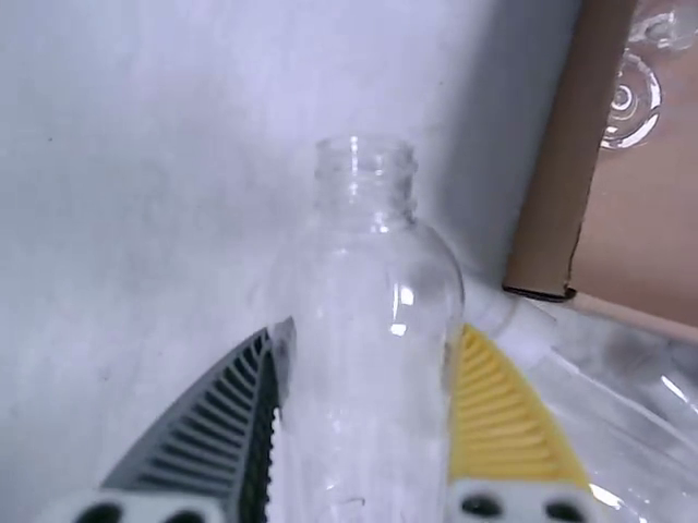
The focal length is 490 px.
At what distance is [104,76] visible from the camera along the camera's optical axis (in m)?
0.181

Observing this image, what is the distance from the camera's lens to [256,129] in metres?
0.184

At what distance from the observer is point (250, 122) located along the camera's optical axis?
184 millimetres

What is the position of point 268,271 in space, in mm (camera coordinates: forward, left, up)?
(184, 30, -3)

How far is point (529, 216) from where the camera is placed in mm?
181

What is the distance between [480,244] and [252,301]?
0.292 feet

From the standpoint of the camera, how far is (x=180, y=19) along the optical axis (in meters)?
0.182

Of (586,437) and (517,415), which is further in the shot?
(586,437)

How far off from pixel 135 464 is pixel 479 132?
0.159m

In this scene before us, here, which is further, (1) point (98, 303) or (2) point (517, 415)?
(1) point (98, 303)

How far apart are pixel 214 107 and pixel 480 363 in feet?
0.440

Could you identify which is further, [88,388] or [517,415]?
[88,388]

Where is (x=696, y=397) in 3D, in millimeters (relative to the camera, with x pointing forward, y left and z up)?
(192, -135, -52)

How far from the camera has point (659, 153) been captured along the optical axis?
0.614ft

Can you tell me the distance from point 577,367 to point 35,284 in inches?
8.07

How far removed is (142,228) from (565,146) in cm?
15.3

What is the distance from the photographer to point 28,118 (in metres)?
0.180

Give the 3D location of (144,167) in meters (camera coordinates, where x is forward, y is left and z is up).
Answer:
(0.182, 0.076, 0.036)

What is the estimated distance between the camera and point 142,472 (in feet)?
0.263

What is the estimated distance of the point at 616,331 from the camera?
190mm

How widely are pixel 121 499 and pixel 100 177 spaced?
0.138 m
